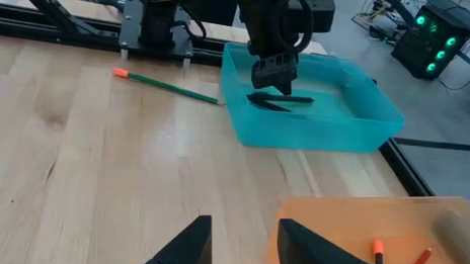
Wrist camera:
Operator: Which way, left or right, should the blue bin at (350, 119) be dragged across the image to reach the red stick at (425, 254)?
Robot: right
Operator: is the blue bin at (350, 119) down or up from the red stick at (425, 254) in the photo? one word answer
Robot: up
